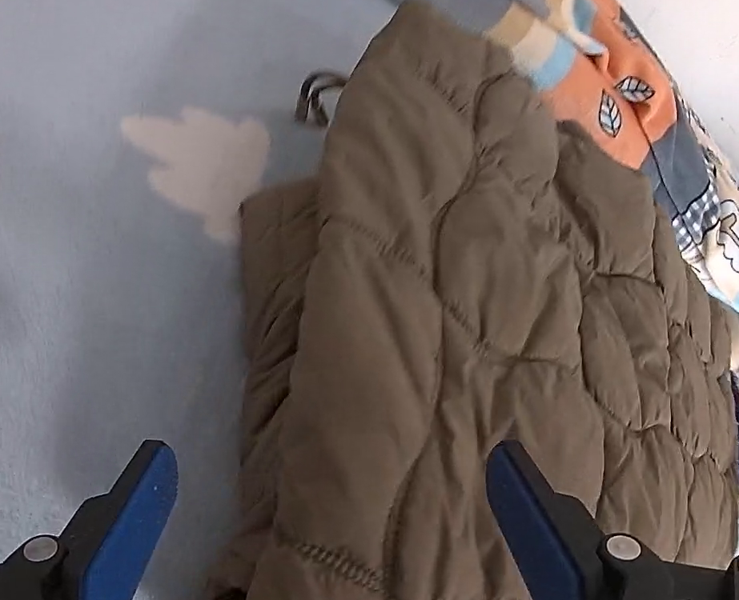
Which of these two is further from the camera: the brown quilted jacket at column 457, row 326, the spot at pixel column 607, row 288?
In terms of distance to the camera, between the brown quilted jacket at column 457, row 326 and the spot at pixel column 607, row 288 the larger belongs to the spot at pixel column 607, row 288.
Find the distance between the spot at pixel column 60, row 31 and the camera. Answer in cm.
The camera is separated from the spot at pixel column 60, row 31 by 19.0cm.
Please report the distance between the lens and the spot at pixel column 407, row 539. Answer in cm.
The camera sees the spot at pixel column 407, row 539 at a depth of 12.8cm.
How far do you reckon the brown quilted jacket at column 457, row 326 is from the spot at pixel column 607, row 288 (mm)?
The distance separating the brown quilted jacket at column 457, row 326 and the spot at pixel column 607, row 288 is roughly 134mm.
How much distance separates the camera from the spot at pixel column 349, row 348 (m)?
The spot at pixel column 349, row 348 has a depth from the camera of 0.142m.
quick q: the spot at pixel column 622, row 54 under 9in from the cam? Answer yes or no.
No
